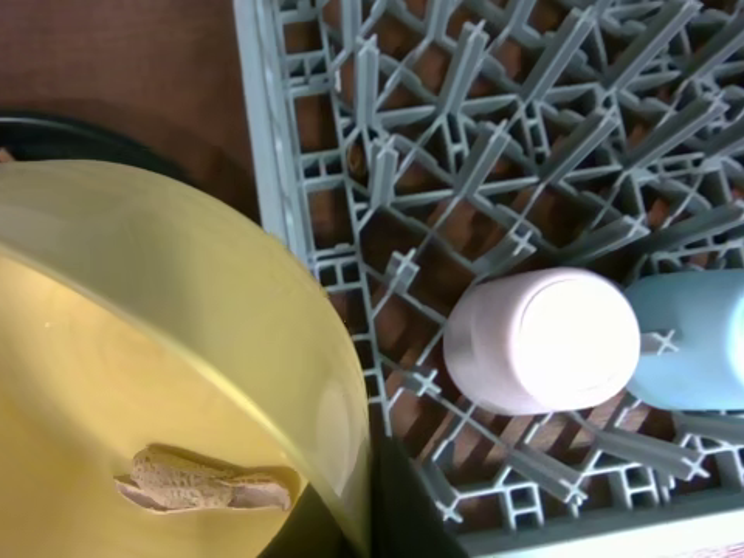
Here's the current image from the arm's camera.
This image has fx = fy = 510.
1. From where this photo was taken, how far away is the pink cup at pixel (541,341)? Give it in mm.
200 mm
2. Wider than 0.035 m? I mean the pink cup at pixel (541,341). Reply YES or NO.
YES
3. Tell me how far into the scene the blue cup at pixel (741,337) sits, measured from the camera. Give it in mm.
205 mm
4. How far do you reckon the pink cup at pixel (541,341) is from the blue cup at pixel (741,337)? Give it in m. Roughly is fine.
0.08 m
